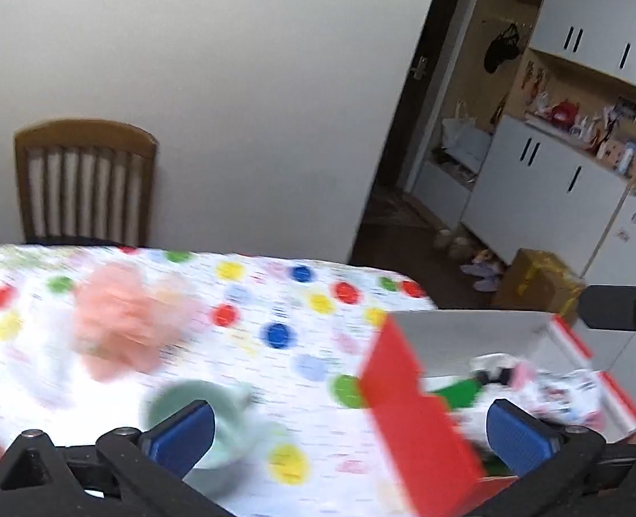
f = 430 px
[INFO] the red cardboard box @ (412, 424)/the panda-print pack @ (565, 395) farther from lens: the panda-print pack
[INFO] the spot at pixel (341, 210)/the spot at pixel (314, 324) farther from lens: the spot at pixel (341, 210)
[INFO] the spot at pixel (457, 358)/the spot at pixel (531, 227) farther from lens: the spot at pixel (531, 227)
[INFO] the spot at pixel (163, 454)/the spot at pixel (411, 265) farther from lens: the spot at pixel (411, 265)
